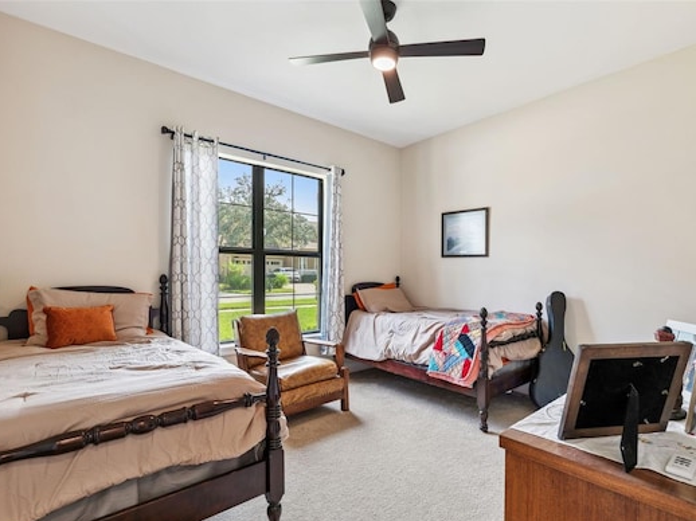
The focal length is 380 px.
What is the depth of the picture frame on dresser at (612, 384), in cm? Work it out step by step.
Edges: (567, 388), (682, 388)
Real span ≈ 32.2 cm
Apparent span = 682 - 567 = 115 px
Depth = focal length · real span / apparent span = 380 · 32.2 / 115 = 106.4 cm
